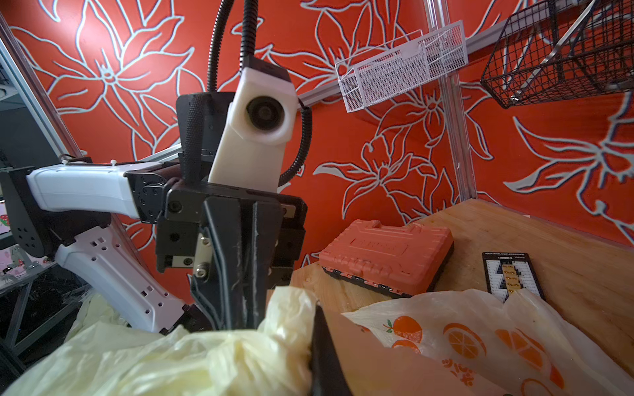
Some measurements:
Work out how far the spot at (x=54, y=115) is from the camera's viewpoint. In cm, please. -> 57.2 centimeters
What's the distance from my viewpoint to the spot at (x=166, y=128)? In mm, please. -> 606 millimeters
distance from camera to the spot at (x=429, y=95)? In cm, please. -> 65.6 centimeters
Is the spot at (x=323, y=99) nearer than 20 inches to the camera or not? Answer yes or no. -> No
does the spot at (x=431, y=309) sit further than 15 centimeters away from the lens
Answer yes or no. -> Yes
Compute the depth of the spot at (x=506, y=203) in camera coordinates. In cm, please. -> 60.0 centimeters
